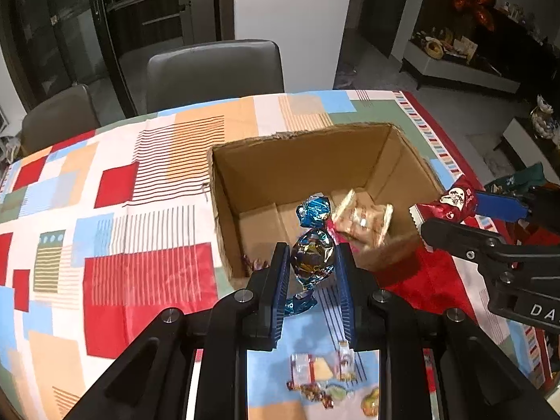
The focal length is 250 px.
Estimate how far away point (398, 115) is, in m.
0.57
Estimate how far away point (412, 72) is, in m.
2.20
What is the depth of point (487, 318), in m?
0.30
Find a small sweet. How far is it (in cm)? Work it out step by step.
Location: (314, 211)
Opposite edges: (296, 210), (330, 210)
Apparent size = 330 − 296 = 34 px
Actual size ≈ 1.7 cm
Depth = focal length × actual size / apparent size = 250 × 1.7 / 34 = 12.5 cm
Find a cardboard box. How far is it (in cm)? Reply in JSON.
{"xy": [260, 178], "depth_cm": 30.7}
